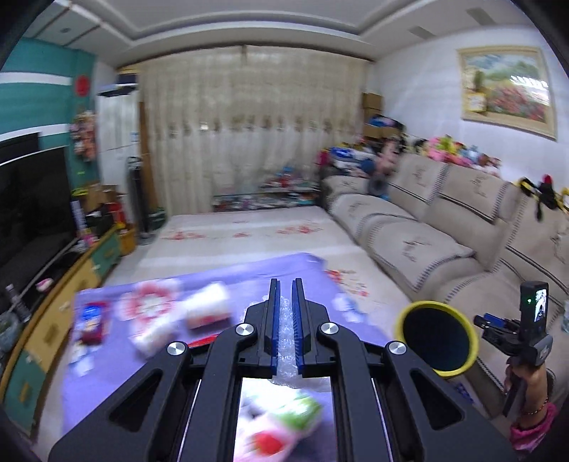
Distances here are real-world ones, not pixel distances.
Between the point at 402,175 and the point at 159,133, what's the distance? 9.5 feet
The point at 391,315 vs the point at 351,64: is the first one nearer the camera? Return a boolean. True
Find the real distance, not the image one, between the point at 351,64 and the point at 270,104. 4.4 feet
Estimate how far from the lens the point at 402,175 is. 6.3 feet
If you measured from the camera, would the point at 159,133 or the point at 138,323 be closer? The point at 138,323
